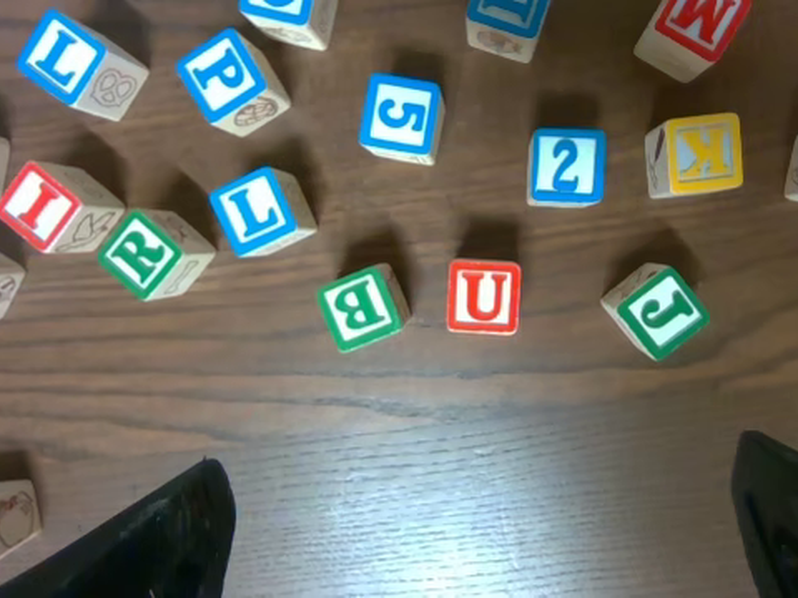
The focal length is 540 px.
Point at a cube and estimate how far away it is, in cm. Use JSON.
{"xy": [77, 65], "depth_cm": 22.6}
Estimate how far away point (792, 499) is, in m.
0.079
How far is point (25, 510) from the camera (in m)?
0.273
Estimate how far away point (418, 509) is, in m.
0.272
